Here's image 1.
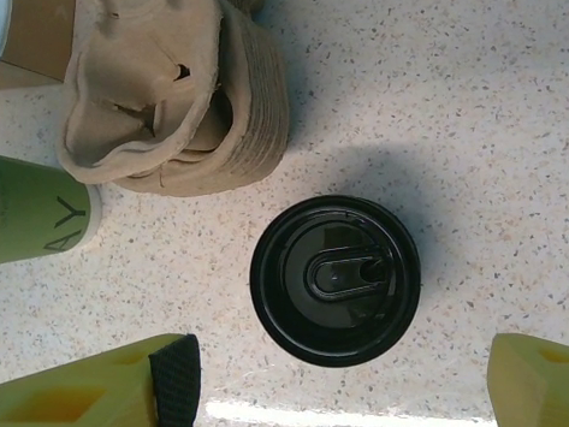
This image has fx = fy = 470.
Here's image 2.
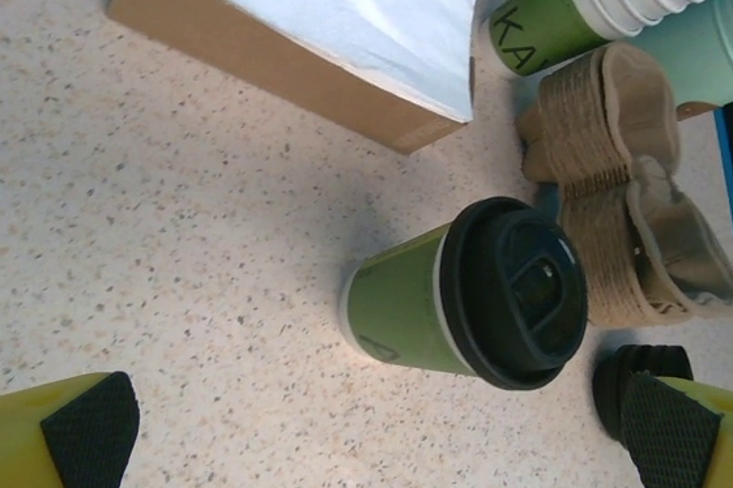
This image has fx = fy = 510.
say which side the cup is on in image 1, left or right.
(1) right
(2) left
2
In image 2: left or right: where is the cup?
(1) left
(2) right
2
